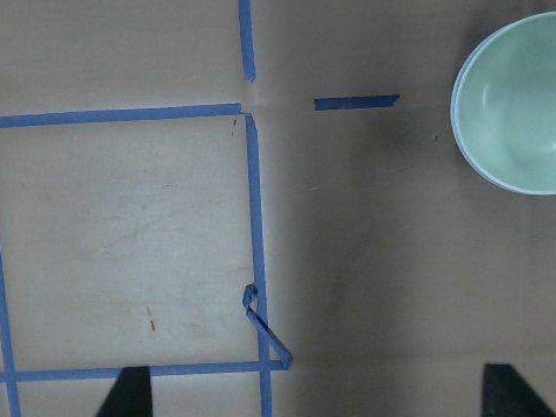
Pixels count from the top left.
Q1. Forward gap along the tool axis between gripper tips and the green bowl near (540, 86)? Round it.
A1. Roughly 12 inches.

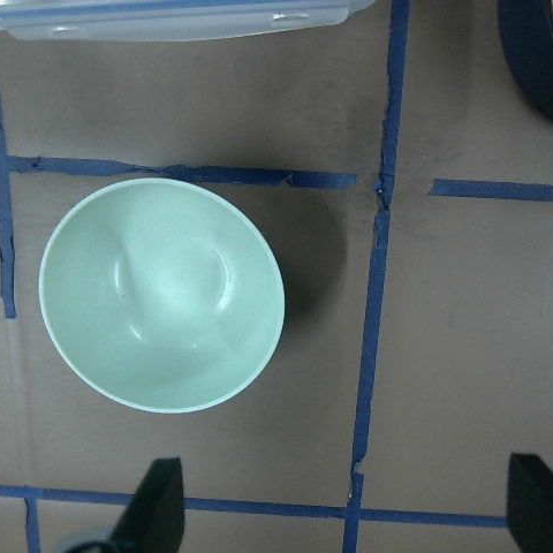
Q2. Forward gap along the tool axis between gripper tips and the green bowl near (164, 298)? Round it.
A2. Roughly 7 inches.

